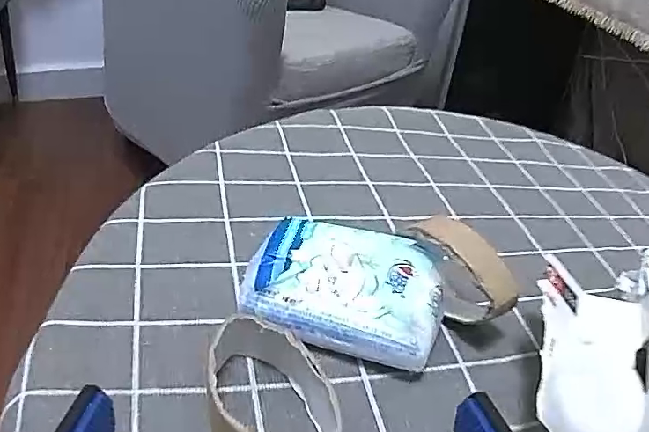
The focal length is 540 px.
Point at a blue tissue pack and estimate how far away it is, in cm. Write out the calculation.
Pixel: (356, 292)
Edge pixels: (249, 262), (441, 313)
Apparent span = sqrt((441 - 249)^2 + (313 - 262)^2) = 199 px
Actual span ≈ 7.6 cm
Depth = focal length * actual span / apparent span = 540 * 7.6 / 199 = 20.6 cm
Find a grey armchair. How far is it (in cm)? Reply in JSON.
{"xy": [204, 50], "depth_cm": 85.4}
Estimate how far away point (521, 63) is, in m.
1.481
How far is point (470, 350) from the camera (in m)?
0.208
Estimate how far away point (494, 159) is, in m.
0.345
